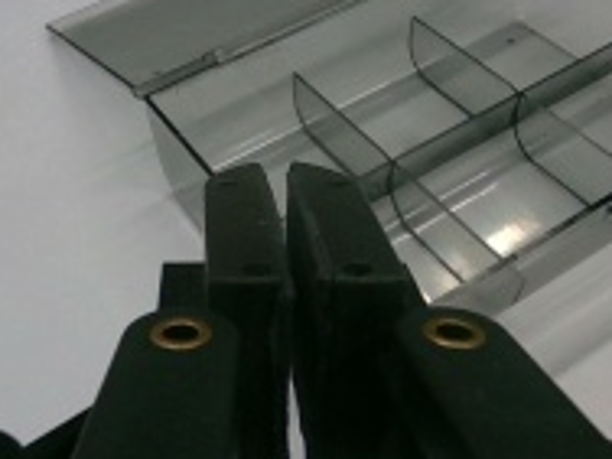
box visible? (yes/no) yes
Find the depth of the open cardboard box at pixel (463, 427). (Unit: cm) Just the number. open cardboard box not visible
